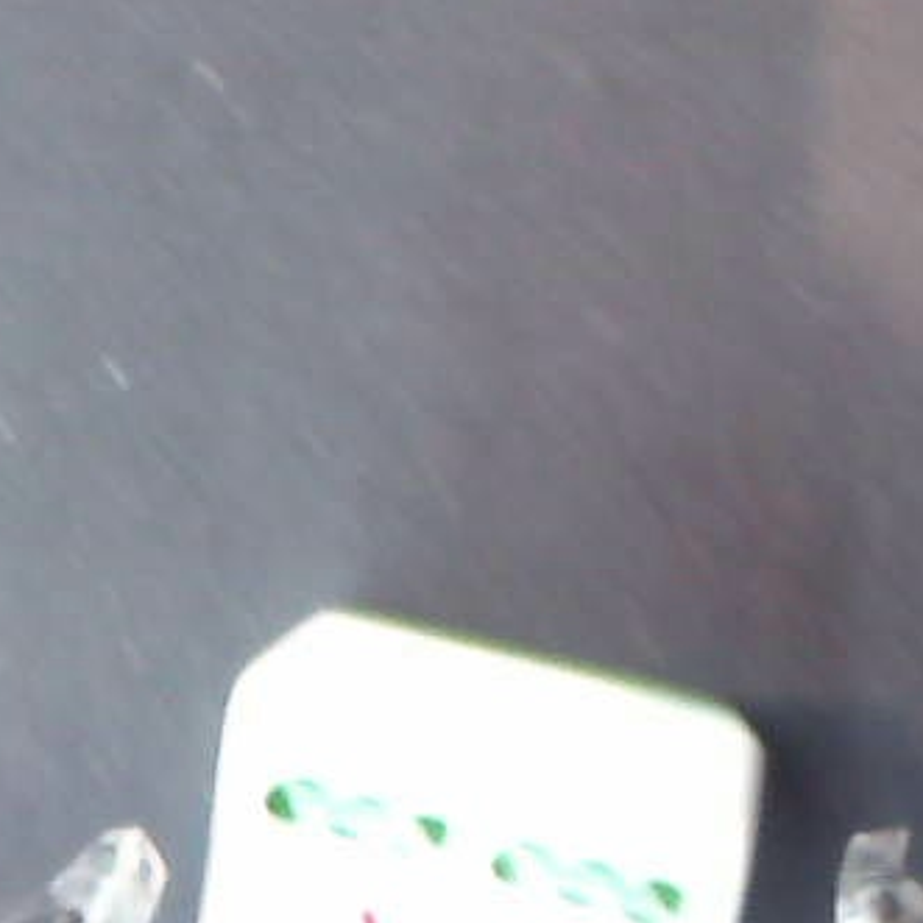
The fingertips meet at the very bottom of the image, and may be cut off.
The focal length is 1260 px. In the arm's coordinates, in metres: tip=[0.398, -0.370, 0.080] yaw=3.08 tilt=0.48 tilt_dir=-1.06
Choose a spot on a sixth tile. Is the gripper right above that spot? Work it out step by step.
Sixth tile: pixel (481, 851)
Where the gripper would land: (535, 828)
Gap right in the picture: about -0.005 m
Gap up in the picture: about -0.002 m
Picture right, in the arm's axes = (cos(yaw), sin(yaw)) = (cos(3.08), sin(3.08)) = (-0.998, 0.062)
Picture up, in the arm's axes = (-sin(yaw), cos(yaw)) = (-0.062, -0.998)
Move = gap right * picture right + gap up * picture up = -0.005 * (-0.998, 0.062) + (-0.002) * (-0.062, -0.998) = (0.005, 0.002) m
New position = tip + move = (0.398, -0.370) + (0.005, 0.002) = (0.403, -0.368) m
Distance to move = sqrt(0.005^2 + 0.002^2) = 0.005 m
Lined up (within 0.02 m)? 0.005 < 0.02, so yes
